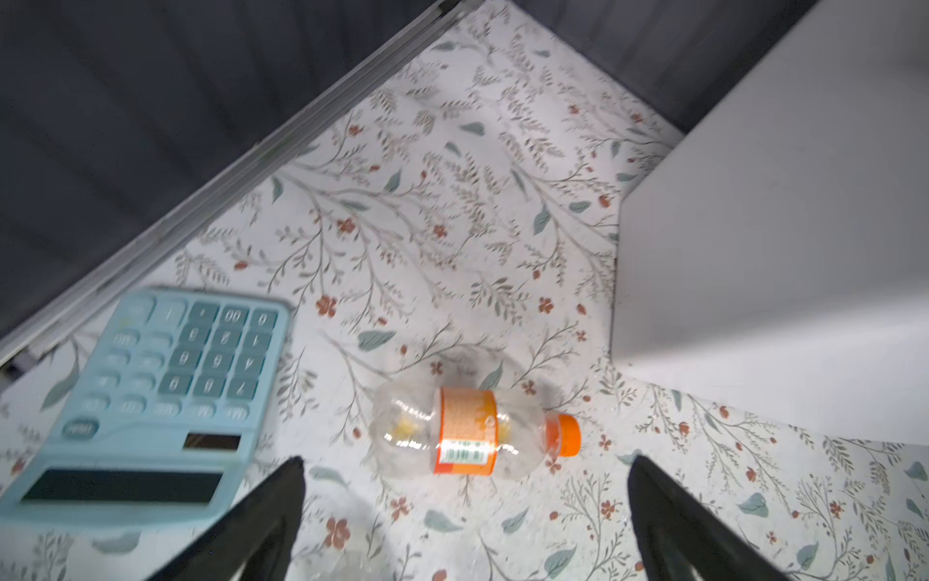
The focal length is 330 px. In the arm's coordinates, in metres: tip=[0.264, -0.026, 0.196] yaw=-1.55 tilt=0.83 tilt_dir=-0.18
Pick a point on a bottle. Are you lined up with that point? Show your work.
Bottle: pixel (446, 430)
Spot straight below the gripper: (419, 443)
Offset right in the image: about 0.017 m
Offset up in the image: about 0.007 m
Image right, in the arm's axes = (cos(yaw), sin(yaw)) = (cos(-1.55), sin(-1.55)) = (0.021, -1.000)
Image up, in the arm's axes = (-sin(yaw), cos(yaw)) = (1.000, 0.021)
Move = offset right * image right + offset up * image up = 0.017 * (0.021, -1.000) + 0.007 * (1.000, 0.021) = (0.007, -0.017) m
Target = tip + move = (0.264, -0.026) + (0.007, -0.017) = (0.271, -0.043) m
Length of the move = sqrt(0.007^2 + (-0.017)^2) = 0.018 m
Lined up (within 0.02 m)? 0.018 < 0.02, so yes
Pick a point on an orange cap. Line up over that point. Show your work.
Orange cap: pixel (569, 451)
Spot straight below the gripper: (419, 443)
Offset right in the image: about 0.115 m
Offset up in the image: about -0.009 m
Image right, in the arm's axes = (cos(yaw), sin(yaw)) = (cos(-1.55), sin(-1.55)) = (0.021, -1.000)
Image up, in the arm's axes = (-sin(yaw), cos(yaw)) = (1.000, 0.021)
Move = offset right * image right + offset up * image up = 0.115 * (0.021, -1.000) + (-0.009) * (1.000, 0.021) = (-0.007, -0.115) m
Target = tip + move = (0.264, -0.026) + (-0.007, -0.115) = (0.257, -0.141) m
Length of the move = sqrt((-0.007)^2 + (-0.115)^2) = 0.115 m
Lined up already (within 0.02 m)? 0.115 >= 0.02, so no
